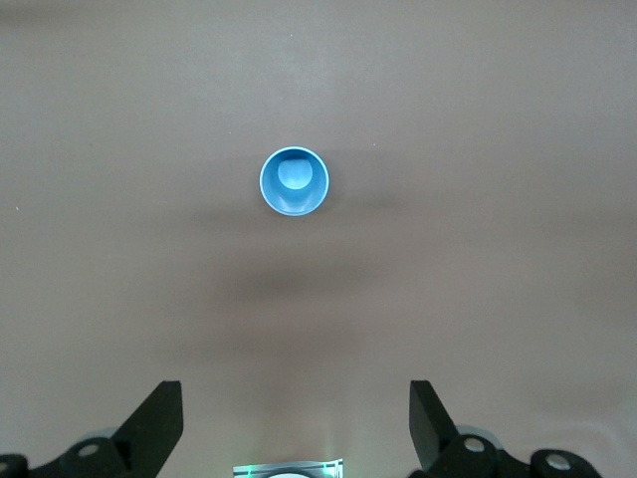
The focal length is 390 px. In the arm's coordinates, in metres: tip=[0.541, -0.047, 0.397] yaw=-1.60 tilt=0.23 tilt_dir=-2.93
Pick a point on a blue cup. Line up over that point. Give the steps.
Blue cup: pixel (295, 178)
Where the gripper would land: (297, 203)
Offset right in the picture ≈ -0.002 m
Offset up in the picture ≈ 0.031 m
Picture right, in the arm's axes = (cos(yaw), sin(yaw)) = (cos(-1.60), sin(-1.60)) = (-0.029, -1.000)
Picture up, in the arm's axes = (-sin(yaw), cos(yaw)) = (1.000, -0.029)
Move = offset right × picture right + offset up × picture up = -0.002 × (-0.029, -1.000) + 0.031 × (1.000, -0.029) = (0.031, 0.001) m
New position = tip + move = (0.541, -0.047) + (0.031, 0.001) = (0.572, -0.046) m
Distance to move = √(0.031² + 0.001²) = 0.031 m
Already lined up (within 0.02 m)? 0.031 ≥ 0.02, so no
